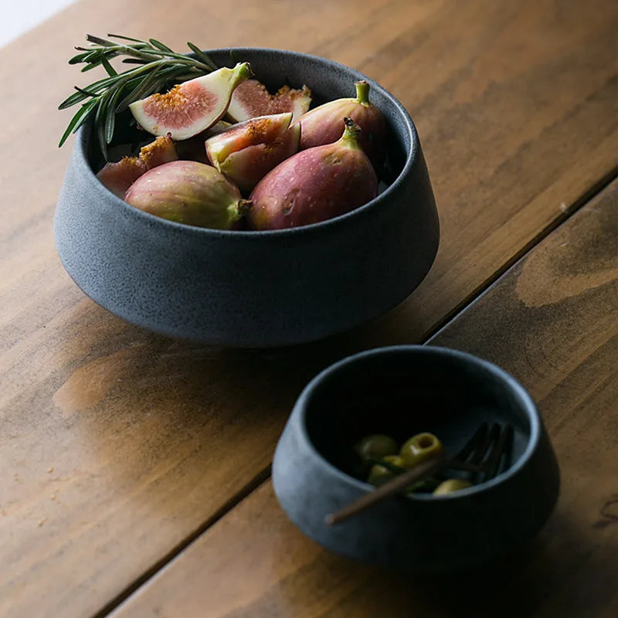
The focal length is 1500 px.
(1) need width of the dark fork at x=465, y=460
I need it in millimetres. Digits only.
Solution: 20
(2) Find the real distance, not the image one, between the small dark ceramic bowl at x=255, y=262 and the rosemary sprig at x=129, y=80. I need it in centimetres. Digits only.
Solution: 14.3
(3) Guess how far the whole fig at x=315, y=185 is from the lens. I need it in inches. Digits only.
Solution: 27.1
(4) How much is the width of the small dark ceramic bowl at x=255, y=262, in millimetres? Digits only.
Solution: 167
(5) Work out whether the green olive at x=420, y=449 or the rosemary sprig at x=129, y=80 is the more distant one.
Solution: rosemary sprig
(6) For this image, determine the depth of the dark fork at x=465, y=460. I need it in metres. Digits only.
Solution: 0.640
